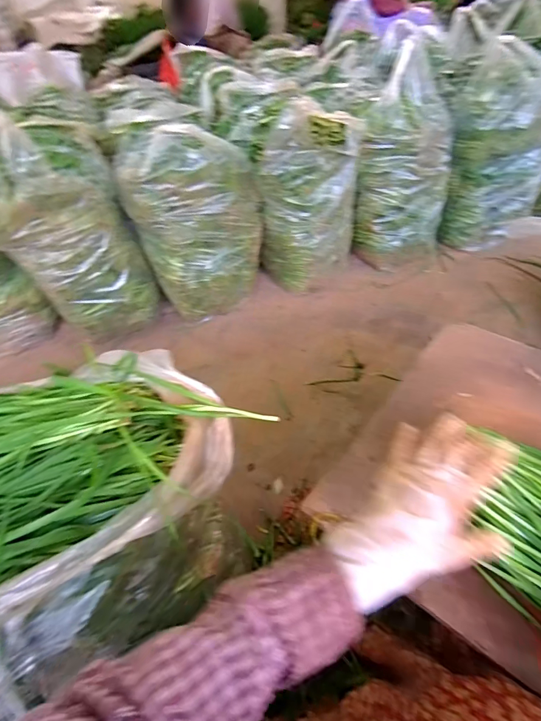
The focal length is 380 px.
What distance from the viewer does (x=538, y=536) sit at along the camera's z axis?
1.119 feet

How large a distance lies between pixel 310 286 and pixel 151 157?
0.578m

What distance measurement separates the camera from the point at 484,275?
1.314 meters

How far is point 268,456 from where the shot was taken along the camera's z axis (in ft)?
2.919

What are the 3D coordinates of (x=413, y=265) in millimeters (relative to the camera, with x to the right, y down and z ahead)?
(486, -321, 1296)

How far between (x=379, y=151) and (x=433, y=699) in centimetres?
119.6

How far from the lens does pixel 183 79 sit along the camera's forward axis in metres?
1.511

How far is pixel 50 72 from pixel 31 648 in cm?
188.8

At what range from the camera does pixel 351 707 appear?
403mm

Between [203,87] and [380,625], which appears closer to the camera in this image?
[380,625]

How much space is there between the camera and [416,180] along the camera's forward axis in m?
1.129

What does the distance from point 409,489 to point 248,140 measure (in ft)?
3.352

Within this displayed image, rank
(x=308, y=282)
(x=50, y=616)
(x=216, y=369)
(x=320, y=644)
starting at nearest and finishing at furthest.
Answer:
(x=320, y=644) < (x=50, y=616) < (x=216, y=369) < (x=308, y=282)

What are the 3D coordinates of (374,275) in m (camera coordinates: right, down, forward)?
(0.355, -0.291, 1.309)

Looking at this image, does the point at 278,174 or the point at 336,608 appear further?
the point at 278,174

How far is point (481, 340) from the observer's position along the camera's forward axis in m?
0.599

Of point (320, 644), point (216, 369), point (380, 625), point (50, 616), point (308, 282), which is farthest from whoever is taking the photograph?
point (308, 282)

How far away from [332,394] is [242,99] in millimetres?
933

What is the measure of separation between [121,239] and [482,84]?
1098mm

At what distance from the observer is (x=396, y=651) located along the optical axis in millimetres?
441

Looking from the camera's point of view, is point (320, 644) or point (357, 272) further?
point (357, 272)

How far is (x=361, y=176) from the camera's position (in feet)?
3.773

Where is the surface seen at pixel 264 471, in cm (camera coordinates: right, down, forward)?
(-1.3, 25.1, 86.3)
